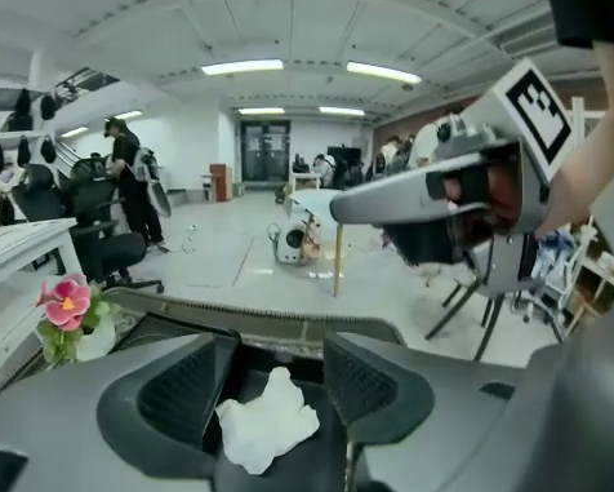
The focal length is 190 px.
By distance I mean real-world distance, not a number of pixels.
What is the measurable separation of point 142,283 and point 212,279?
56.5 centimetres

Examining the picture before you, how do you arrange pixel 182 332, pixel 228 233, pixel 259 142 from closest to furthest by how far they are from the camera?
1. pixel 182 332
2. pixel 228 233
3. pixel 259 142

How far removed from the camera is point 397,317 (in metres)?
1.34

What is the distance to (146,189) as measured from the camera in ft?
5.39

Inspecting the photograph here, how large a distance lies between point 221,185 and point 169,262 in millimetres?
3158

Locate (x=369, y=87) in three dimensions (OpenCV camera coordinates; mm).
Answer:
(1490, -3351, 3510)

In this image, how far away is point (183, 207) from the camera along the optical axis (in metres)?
3.76

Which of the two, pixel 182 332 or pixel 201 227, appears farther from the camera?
pixel 201 227

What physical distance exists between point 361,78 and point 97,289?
15.293 feet

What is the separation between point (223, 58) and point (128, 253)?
350.2 centimetres

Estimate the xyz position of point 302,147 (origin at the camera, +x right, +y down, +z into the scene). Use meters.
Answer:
(-0.058, -2.909, 5.451)

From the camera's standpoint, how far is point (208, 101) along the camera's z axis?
3458 millimetres

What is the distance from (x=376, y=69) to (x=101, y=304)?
3583 mm

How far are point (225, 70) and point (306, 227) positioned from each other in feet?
8.91

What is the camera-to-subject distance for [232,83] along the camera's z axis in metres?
3.11

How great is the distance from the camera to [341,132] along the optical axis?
5.45 m

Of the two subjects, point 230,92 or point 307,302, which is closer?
point 307,302

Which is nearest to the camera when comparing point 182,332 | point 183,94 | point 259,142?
point 182,332

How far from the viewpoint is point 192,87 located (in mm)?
2888

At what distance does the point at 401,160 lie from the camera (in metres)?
1.71

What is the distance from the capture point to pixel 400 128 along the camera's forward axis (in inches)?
182.46

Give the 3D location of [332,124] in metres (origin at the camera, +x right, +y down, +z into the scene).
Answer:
(0.864, -3.590, 5.326)
